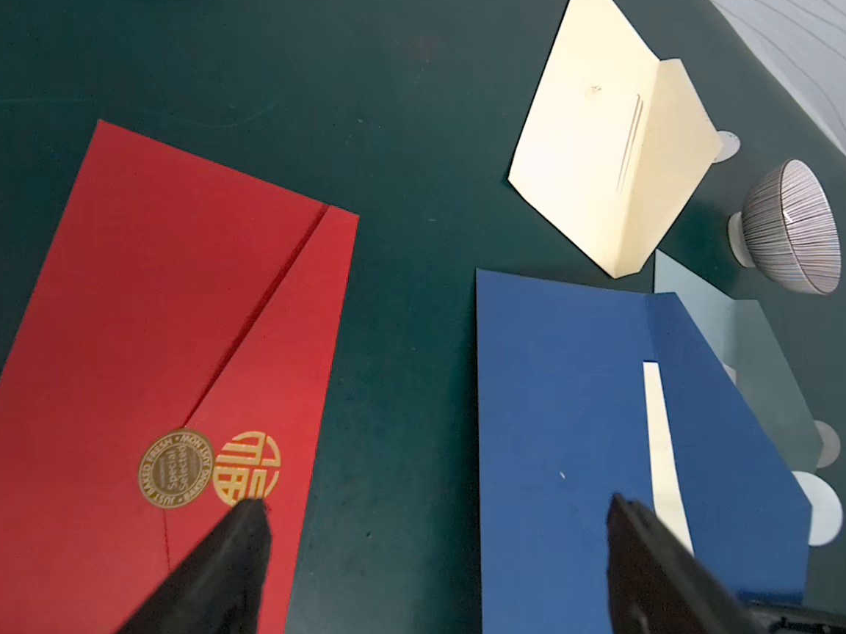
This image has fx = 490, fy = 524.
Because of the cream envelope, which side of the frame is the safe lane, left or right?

left

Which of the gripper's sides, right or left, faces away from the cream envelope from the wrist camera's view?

left

